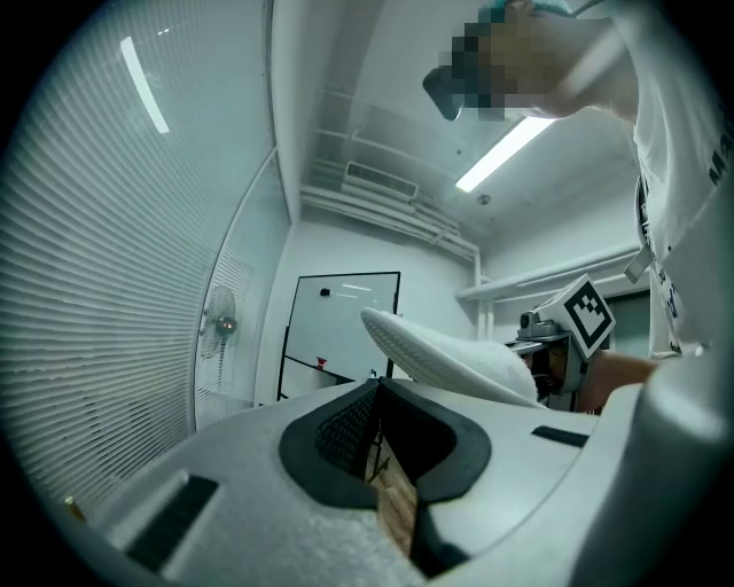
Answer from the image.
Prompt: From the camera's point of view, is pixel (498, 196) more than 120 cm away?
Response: Yep

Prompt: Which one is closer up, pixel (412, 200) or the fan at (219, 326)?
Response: fan at (219, 326)

